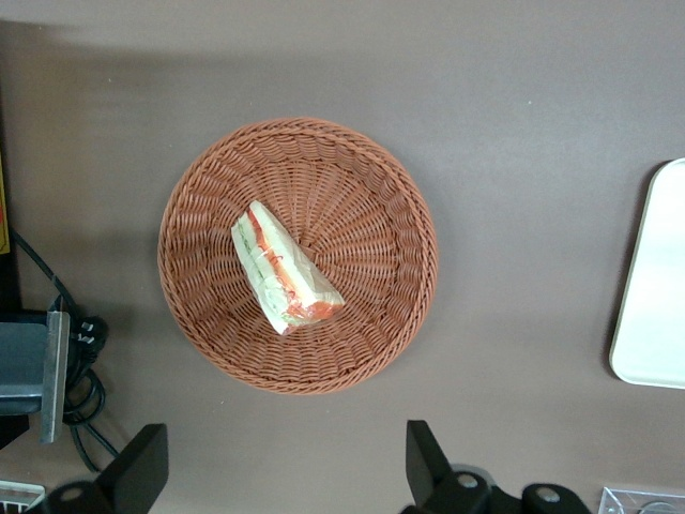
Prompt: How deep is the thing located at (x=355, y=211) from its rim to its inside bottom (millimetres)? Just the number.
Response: 44

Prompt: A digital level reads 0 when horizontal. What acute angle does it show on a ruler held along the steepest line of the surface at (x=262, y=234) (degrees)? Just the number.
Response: 44

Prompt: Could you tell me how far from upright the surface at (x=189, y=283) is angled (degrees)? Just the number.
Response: 30

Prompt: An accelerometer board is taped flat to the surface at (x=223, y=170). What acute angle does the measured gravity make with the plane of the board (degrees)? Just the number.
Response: 27

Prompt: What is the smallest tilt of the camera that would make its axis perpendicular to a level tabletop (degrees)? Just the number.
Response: 9

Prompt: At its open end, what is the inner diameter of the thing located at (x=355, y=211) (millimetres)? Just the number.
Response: 276

